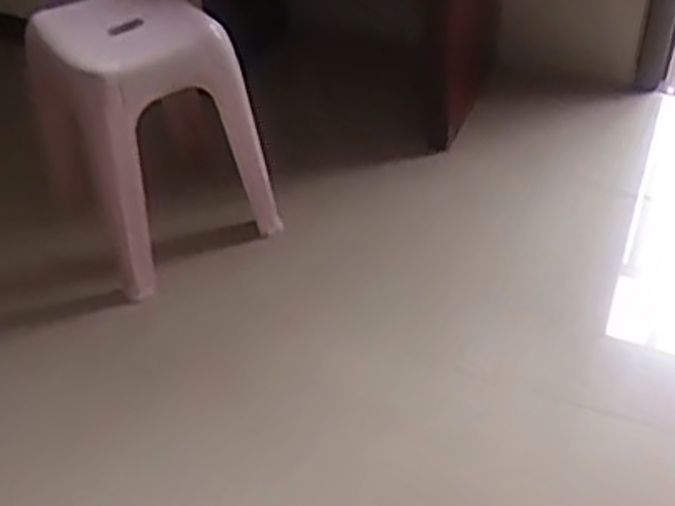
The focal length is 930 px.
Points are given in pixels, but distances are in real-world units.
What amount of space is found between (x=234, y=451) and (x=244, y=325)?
0.809ft

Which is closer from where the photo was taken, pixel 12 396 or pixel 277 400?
pixel 12 396

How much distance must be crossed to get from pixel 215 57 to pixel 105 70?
18.3 cm

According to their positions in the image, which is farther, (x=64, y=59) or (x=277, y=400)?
(x=277, y=400)

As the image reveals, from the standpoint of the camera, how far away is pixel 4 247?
80.47 inches

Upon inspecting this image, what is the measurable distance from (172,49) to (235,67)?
0.355ft

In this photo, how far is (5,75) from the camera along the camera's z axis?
2.275 metres

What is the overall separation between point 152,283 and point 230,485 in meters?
0.422

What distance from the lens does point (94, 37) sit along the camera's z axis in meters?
1.595

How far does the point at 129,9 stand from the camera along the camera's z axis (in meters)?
1.606

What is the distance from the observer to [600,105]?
2174 millimetres

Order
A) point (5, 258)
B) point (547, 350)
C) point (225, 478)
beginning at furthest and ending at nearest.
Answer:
point (547, 350), point (5, 258), point (225, 478)

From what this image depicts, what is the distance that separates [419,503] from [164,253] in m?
0.660

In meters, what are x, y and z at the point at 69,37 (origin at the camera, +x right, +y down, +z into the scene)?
(-0.439, -0.354, 1.576)

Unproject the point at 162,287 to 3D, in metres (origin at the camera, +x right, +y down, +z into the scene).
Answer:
(-0.320, 0.063, 1.743)

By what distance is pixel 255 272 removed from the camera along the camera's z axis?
6.044 feet

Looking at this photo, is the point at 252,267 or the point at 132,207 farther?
the point at 252,267

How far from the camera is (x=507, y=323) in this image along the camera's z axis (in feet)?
7.534

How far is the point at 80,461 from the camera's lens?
1685mm

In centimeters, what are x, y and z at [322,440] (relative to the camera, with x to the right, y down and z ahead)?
(-3.0, 38.4, 191.4)

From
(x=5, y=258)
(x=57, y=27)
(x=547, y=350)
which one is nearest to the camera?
(x=57, y=27)

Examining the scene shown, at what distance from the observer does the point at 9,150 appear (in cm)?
213.2

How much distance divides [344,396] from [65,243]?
66.5 cm
